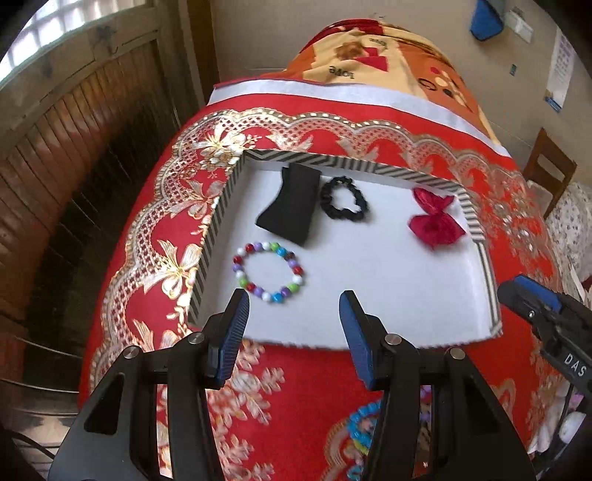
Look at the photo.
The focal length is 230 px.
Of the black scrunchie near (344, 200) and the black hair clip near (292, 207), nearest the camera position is the black hair clip.
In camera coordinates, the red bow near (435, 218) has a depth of twenty-five centimetres.
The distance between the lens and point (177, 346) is seven centimetres.
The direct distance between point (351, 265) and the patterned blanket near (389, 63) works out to forty-six centimetres.
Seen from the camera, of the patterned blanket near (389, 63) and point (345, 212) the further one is the patterned blanket near (389, 63).
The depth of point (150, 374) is six centimetres.
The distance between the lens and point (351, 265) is twenty-four centimetres.
